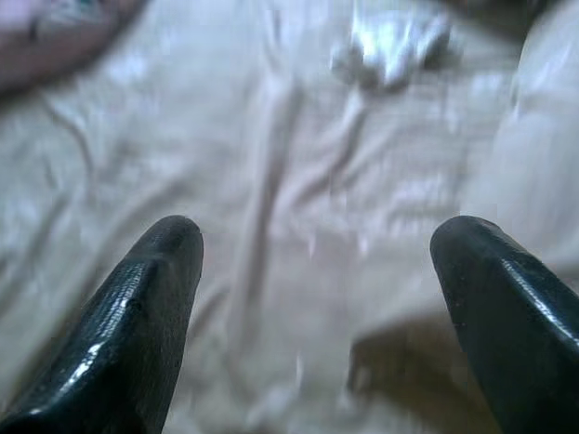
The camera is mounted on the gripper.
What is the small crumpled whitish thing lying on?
A wrinkled pale cloth
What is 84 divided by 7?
84 divided by 7 is 12.
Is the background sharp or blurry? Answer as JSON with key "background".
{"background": "blurry"}
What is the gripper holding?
The gripper is not holding anything; its fingers are open and empty.
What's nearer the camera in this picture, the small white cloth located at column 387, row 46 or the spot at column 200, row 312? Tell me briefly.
The spot at column 200, row 312, by the look of it.
